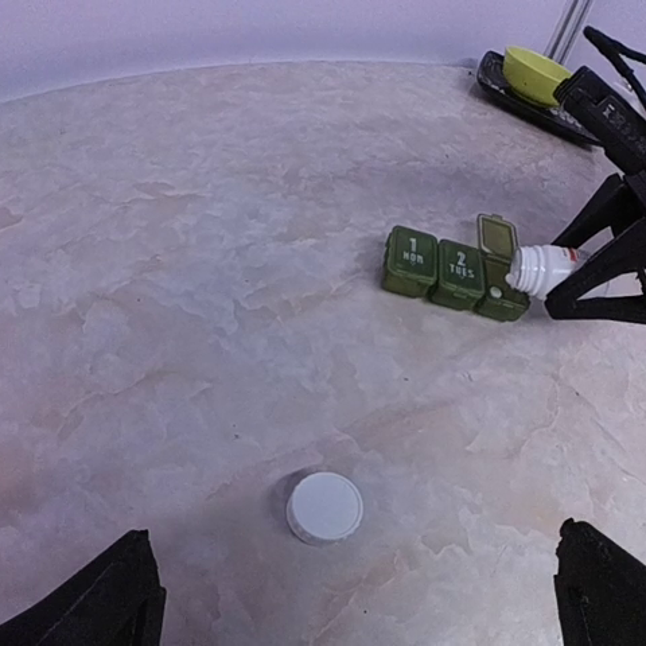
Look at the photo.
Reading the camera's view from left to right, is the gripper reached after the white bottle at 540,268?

No.

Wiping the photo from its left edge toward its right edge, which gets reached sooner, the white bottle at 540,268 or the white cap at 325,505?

The white cap.

